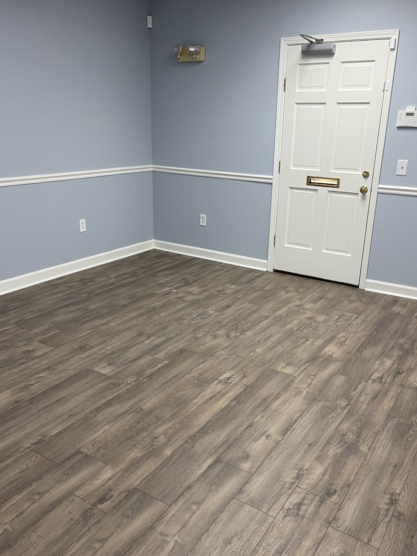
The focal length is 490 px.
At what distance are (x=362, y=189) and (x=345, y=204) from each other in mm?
212

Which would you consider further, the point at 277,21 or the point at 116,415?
the point at 277,21

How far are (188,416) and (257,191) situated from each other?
2817 millimetres

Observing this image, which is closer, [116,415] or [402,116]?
[116,415]

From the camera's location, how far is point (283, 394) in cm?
268

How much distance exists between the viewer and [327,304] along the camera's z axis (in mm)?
4000

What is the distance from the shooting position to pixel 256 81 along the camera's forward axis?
451 centimetres

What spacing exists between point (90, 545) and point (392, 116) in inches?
143

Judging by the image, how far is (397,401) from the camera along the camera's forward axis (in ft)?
8.67

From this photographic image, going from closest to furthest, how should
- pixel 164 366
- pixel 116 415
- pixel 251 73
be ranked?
pixel 116 415
pixel 164 366
pixel 251 73

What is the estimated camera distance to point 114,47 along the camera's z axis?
15.5 feet

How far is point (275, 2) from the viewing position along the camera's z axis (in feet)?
14.0

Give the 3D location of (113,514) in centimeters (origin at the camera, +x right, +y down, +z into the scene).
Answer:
(-35, 88, 183)

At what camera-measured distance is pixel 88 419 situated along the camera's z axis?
2411mm

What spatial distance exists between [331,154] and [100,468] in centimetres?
328

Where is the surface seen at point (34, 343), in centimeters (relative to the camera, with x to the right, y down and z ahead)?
(-113, 43, 321)

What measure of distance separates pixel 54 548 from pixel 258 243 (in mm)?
3578

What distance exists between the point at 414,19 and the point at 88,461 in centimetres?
373

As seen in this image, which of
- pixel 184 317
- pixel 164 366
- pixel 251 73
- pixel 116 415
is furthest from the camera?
pixel 251 73

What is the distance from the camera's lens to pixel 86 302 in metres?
3.95

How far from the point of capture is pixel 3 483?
1977 mm

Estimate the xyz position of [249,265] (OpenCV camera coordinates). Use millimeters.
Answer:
(417, -126, 4973)
